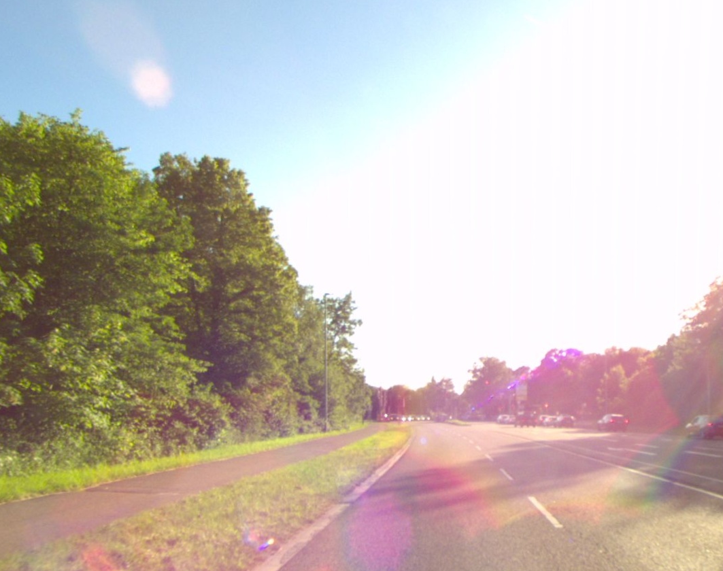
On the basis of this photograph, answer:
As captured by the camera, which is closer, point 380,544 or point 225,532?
point 380,544

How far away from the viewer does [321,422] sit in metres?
43.5

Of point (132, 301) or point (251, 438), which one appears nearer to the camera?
point (132, 301)

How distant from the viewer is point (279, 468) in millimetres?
19339

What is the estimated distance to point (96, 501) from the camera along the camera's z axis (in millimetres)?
12335

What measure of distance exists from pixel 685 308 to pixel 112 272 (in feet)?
175

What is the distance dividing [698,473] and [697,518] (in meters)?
6.23

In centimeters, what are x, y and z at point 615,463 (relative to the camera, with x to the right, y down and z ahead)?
(747, 510, 1666)

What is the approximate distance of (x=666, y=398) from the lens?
57249mm

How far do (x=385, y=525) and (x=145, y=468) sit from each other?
33.7 ft

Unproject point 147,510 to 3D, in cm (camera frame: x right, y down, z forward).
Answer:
(-380, 409, 1129)

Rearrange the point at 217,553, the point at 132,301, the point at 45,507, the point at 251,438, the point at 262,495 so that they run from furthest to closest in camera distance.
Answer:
the point at 251,438
the point at 132,301
the point at 262,495
the point at 45,507
the point at 217,553

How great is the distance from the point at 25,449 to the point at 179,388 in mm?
9070

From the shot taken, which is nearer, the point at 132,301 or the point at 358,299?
the point at 132,301

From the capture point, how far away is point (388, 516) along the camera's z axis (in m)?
9.74

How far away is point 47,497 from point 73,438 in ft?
15.8

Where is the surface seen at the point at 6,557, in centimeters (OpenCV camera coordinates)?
(-428, 335, 780)

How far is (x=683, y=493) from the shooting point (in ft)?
33.7

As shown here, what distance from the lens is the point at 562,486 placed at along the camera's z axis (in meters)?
12.1

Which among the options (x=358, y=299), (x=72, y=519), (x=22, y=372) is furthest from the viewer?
(x=358, y=299)

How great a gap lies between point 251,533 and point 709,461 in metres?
13.8

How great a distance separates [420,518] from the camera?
30.8ft

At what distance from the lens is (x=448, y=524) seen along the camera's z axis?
859 centimetres
